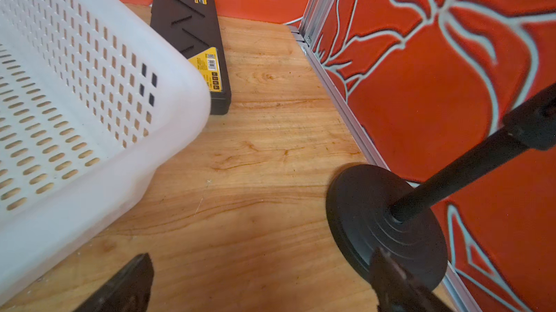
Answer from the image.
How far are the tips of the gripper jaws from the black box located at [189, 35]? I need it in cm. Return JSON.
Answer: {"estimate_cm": 28.1}
